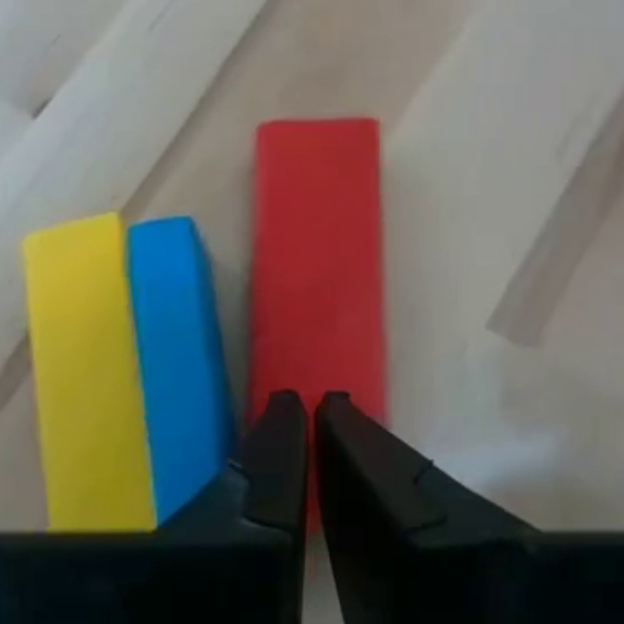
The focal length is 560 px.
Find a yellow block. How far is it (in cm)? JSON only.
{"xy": [75, 253], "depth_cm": 12.7}
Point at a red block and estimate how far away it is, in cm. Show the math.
Position in the image: (318, 326)
Endpoints: (252, 268), (382, 268)
Size in pixels = 382 - 252 = 130 px
Real size: about 2.9 cm
Distance from the camera = focal length * real size / size in pixels = 560 * 2.9 / 130 = 12.5 cm
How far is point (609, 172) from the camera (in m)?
0.138
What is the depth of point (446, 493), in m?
0.066
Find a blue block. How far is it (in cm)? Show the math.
Position in the image: (182, 375)
Endpoints: (140, 374), (224, 364)
Size in pixels = sqrt((224 - 140)^2 + (374 - 364)^2) = 85 px
Real size: about 1.8 cm
Distance from the camera = focal length * real size / size in pixels = 560 * 1.8 / 85 = 11.9 cm
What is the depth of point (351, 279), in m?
0.123
